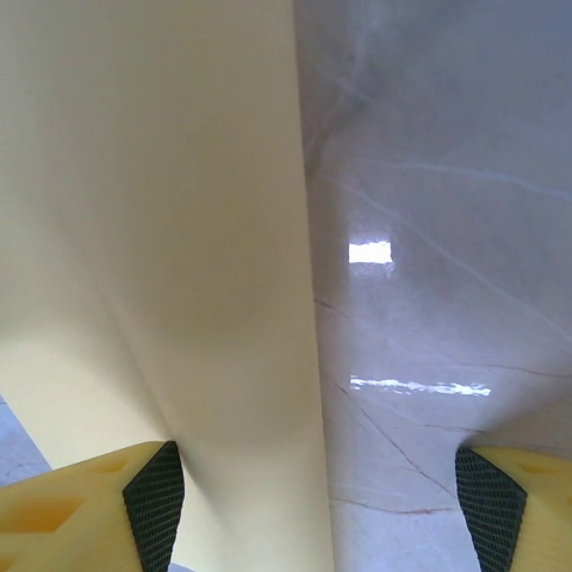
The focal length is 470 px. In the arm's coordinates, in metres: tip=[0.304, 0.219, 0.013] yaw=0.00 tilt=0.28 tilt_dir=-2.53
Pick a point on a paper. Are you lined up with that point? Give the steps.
Paper: at (143, 238)
Spot straight below the gripper: (328, 443)
Gap right in the image ≈ -0.030 m
Gap up in the image ≈ 0.046 m
Image right, in the arm's axes = (cos(yaw), sin(yaw)) = (cos(0.00), sin(0.00)) = (1.000, 0.000)
Image up, in the arm's axes = (-sin(yaw), cos(yaw)) = (0.000, 1.000)
Move = gap right × image right + gap up × image up = -0.030 × (1.000, 0.000) + 0.046 × (0.000, 1.000) = (-0.030, 0.046) m
New position = tip + move = (0.304, 0.219) + (-0.030, 0.046) = (0.274, 0.265) m
Length of the move = √((-0.030)² + 0.046²) = 0.055 m
Lined up (within 0.02 m)? 0.055 ≥ 0.02, so no
